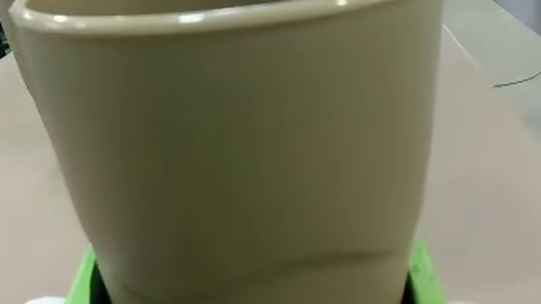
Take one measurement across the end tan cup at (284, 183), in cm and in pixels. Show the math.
Physical size ~ 5.6 cm
Edges: (67, 183), (423, 183)
Size in pixels = 423 - 67 = 356 px
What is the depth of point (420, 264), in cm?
11.2
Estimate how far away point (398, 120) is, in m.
0.073
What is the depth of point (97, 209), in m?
0.081
